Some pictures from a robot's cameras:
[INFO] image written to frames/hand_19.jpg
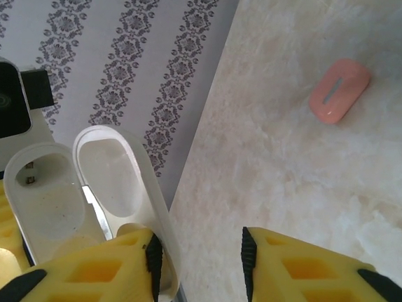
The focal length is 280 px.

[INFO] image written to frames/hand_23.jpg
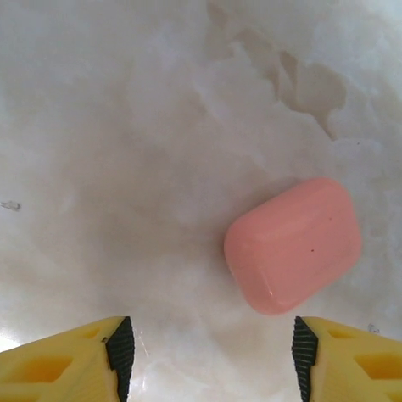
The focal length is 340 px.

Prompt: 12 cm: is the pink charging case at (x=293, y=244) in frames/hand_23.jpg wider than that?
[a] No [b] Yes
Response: a

